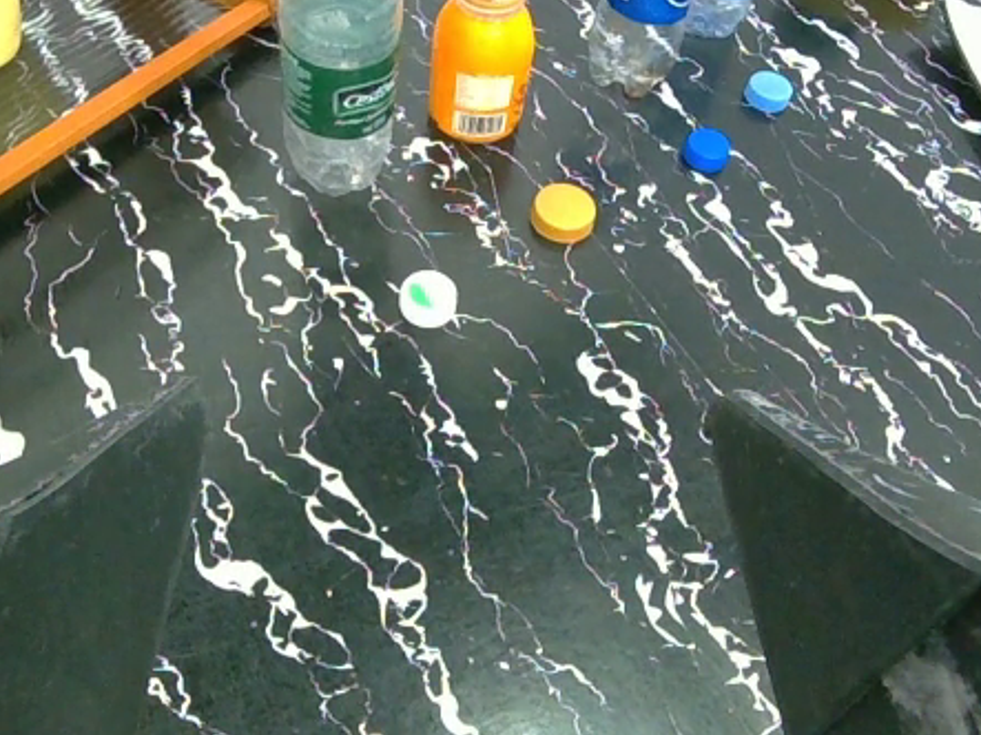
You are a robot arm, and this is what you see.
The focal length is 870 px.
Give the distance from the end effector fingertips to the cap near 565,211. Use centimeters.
39.8 centimeters.
